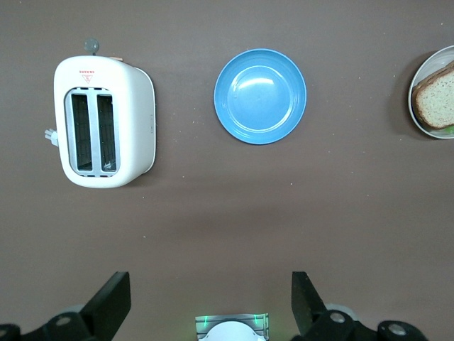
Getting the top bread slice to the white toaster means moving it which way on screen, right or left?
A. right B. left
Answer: B
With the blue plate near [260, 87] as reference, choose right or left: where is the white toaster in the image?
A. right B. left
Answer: B
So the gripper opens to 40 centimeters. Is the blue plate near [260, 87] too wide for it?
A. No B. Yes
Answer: A
